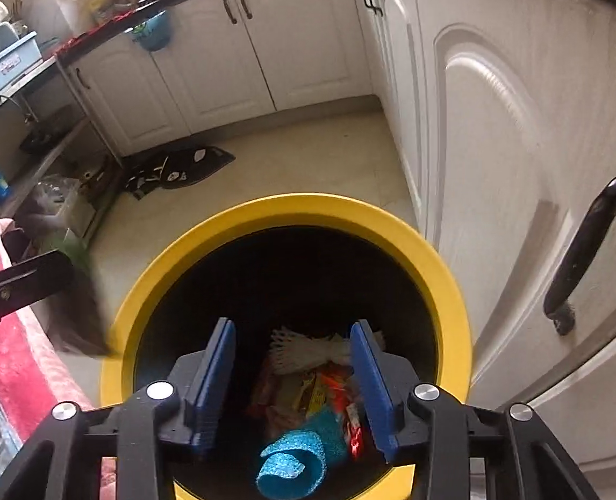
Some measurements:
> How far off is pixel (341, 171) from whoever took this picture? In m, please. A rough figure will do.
Maybe 1.10 metres.
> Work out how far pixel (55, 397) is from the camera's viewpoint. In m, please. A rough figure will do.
It's about 0.17 metres away.
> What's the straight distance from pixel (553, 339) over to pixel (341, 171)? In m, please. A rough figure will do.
About 1.00 metres apart.
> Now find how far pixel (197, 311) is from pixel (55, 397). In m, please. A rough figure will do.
Around 0.16 metres.
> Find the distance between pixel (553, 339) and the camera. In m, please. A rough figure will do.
0.15 metres.
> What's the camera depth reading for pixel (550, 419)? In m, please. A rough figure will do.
0.15 metres.
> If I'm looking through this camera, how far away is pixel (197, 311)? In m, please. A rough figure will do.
Approximately 0.30 metres.
